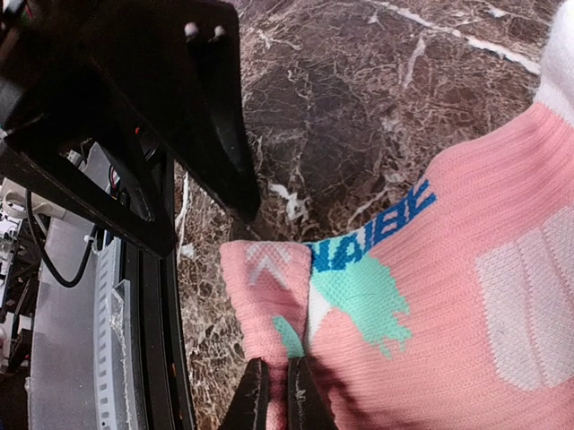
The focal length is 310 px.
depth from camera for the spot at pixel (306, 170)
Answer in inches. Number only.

5.4

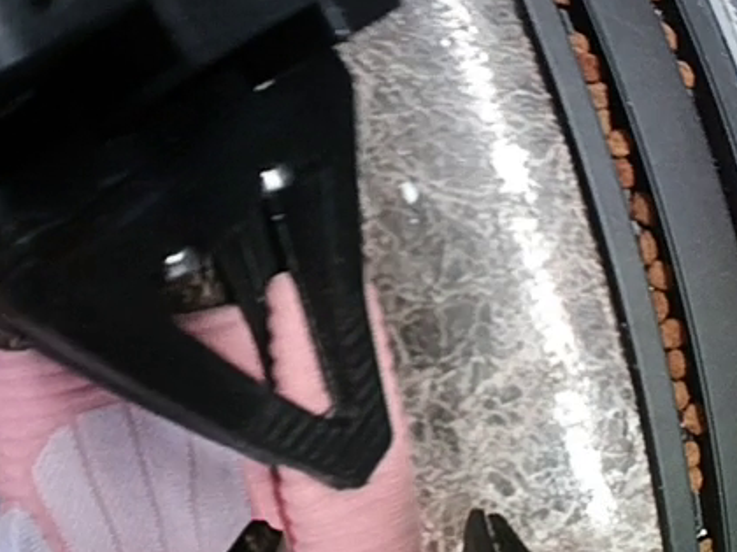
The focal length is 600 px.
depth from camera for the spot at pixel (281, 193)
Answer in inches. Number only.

4.1

